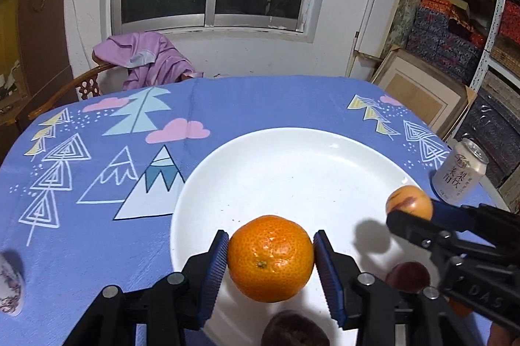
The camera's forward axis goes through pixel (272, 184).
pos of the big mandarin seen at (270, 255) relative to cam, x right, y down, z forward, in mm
0, 34, 99
